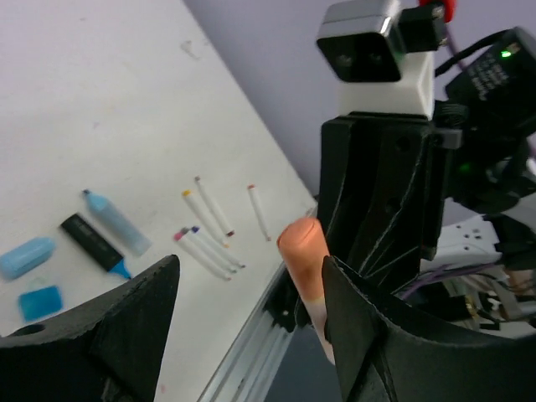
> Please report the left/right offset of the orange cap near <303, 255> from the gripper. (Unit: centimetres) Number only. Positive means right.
+2.1
